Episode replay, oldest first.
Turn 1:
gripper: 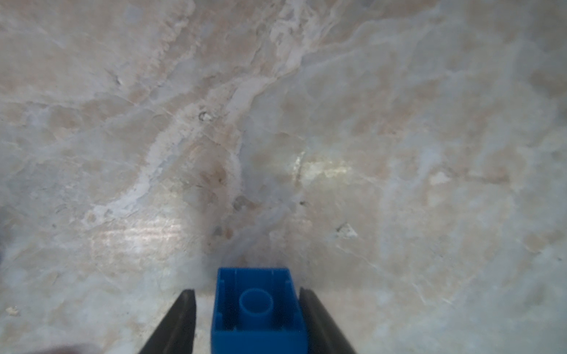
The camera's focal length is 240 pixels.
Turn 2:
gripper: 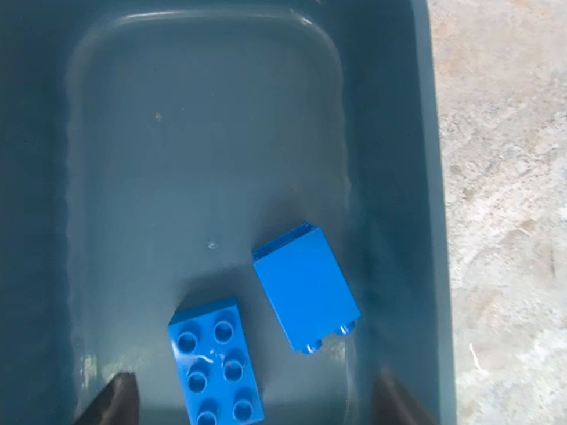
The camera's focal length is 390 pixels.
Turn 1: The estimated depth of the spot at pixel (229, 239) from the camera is 0.104 metres.
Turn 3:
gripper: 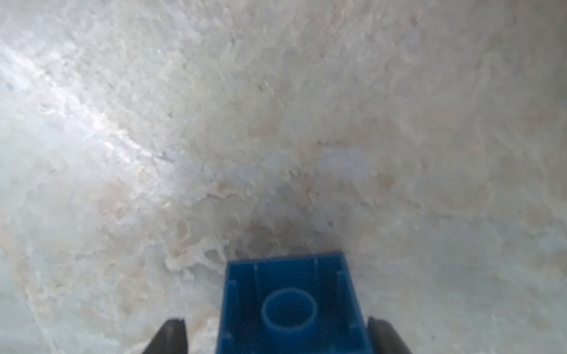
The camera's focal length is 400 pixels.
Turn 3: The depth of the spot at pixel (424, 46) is 0.091 metres.
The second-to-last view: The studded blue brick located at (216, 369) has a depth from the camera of 0.175 metres.
